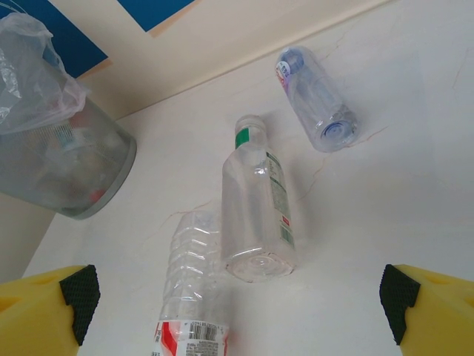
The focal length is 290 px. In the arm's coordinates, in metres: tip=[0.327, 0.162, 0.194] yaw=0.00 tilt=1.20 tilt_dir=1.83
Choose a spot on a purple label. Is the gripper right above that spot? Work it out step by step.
Purple label: at (283, 70)
Going straight down, the gripper lands at: (371, 350)
Gap right in the picture ≈ -0.016 m
Gap up in the picture ≈ 0.304 m
Picture right, in the arm's axes = (cos(yaw), sin(yaw)) = (cos(0.00), sin(0.00)) = (1.000, 0.000)
Picture up, in the arm's axes = (-sin(yaw), cos(yaw)) = (0.000, 1.000)
Move = gap right × picture right + gap up × picture up = -0.016 × (1.000, 0.000) + 0.304 × (0.000, 1.000) = (-0.016, 0.304) m
New position = tip + move = (0.327, 0.162) + (-0.016, 0.304) = (0.311, 0.466) m
Distance to move = √((-0.016)² + 0.304²) = 0.304 m
Lined up (within 0.02 m)? 0.304 ≥ 0.02, so no
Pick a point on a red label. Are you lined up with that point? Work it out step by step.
Red label: at (169, 340)
Going straight down, the gripper lands at: (371, 350)
Gap right in the picture ≈ -0.145 m
Gap up in the picture ≈ 0.009 m
Picture right, in the arm's axes = (cos(yaw), sin(yaw)) = (cos(0.00), sin(0.00)) = (1.000, 0.000)
Picture up, in the arm's axes = (-sin(yaw), cos(yaw)) = (0.000, 1.000)
Move = gap right × picture right + gap up × picture up = -0.145 × (1.000, 0.000) + 0.009 × (0.000, 1.000) = (-0.145, 0.009) m
New position = tip + move = (0.327, 0.162) + (-0.145, 0.009) = (0.182, 0.171) m
Distance to move = √((-0.145)² + 0.009²) = 0.145 m
Lined up (within 0.02 m)? 0.145 ≥ 0.02, so no
